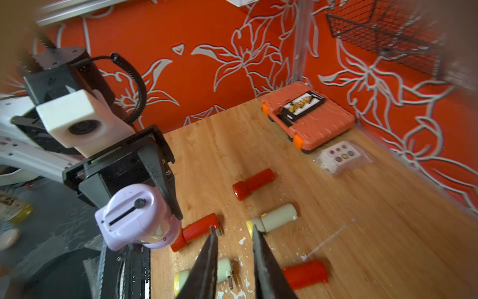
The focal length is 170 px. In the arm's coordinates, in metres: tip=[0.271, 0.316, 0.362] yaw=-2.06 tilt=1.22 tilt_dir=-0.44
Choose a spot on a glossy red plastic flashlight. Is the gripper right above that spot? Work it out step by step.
Glossy red plastic flashlight: at (244, 187)
Where the gripper would land: (257, 294)
Offset right in the image ≈ -0.015 m
Offset up in the image ≈ 0.206 m
Image right, in the arm's axes = (cos(yaw), sin(yaw)) = (cos(-2.06), sin(-2.06)) = (-0.470, -0.883)
Image up, in the arm's axes = (-sin(yaw), cos(yaw)) = (0.883, -0.470)
Move = offset right × image right + offset up × image up = -0.015 × (-0.470, -0.883) + 0.206 × (0.883, -0.470) = (0.189, -0.084) m
Target = tip + move = (0.271, 0.316) + (0.189, -0.084) = (0.460, 0.232) m
Length of the move = √(0.189² + (-0.084)²) = 0.207 m
Lined up (within 0.02 m)? 0.207 ≥ 0.02, so no
